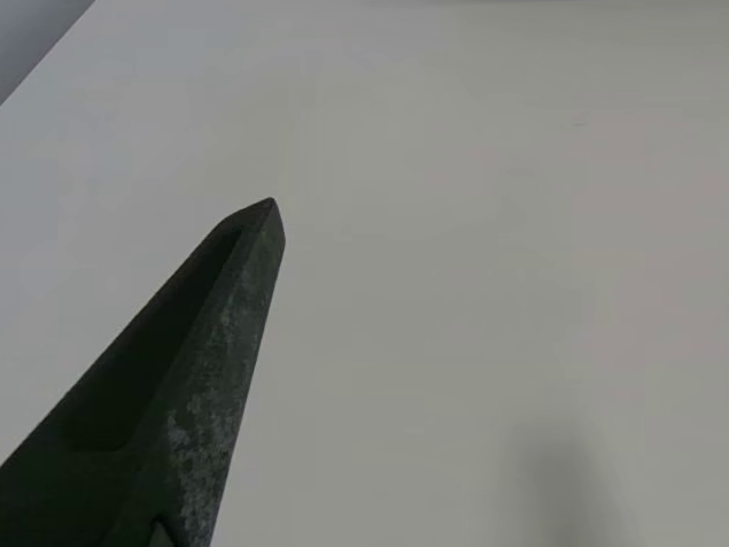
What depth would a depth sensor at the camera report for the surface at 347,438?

~214 millimetres

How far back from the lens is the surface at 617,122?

~301 millimetres

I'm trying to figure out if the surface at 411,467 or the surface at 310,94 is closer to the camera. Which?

The surface at 411,467

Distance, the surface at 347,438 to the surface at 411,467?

~21 millimetres

